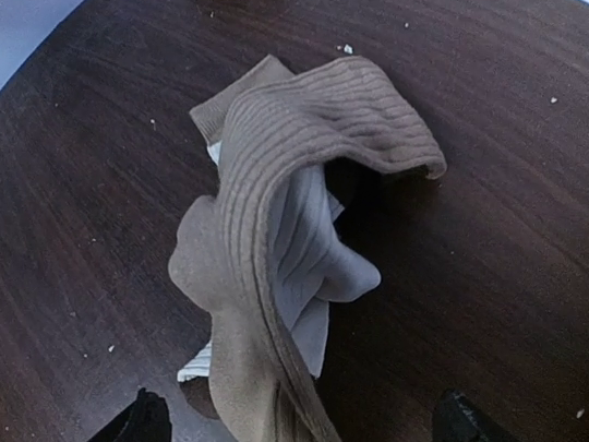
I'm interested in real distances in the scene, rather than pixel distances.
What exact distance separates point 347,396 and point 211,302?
0.248ft

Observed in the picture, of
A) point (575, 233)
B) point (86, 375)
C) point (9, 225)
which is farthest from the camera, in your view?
point (9, 225)

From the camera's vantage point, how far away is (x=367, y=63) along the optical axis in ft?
0.606

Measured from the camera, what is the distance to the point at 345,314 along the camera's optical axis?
169 millimetres

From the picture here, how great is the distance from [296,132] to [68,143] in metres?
0.231

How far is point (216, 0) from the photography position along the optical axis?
27.9cm

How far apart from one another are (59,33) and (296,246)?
420 mm

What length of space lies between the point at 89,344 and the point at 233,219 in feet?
0.497

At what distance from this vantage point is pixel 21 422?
181 millimetres

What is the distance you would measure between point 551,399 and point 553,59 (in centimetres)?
21.2

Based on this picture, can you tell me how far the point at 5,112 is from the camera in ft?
1.003

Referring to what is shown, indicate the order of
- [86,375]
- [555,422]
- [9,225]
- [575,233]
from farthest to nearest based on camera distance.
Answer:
[9,225]
[86,375]
[575,233]
[555,422]

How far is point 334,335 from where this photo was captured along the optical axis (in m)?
0.166

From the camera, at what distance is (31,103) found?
29.6cm

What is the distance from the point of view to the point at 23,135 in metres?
0.279

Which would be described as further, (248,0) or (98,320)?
(248,0)

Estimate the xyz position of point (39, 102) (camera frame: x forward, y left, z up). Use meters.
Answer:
(0.291, 0.250, 0.116)

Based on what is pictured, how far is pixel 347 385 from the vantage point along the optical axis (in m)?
0.157

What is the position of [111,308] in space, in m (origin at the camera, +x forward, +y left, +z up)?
(0.196, 0.107, -0.052)

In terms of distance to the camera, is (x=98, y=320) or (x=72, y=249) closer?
(x=98, y=320)

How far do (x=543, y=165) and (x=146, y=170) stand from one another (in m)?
0.240

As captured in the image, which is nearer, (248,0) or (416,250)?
(416,250)

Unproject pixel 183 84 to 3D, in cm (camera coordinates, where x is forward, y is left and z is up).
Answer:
(24.6, 8.0, 9.8)
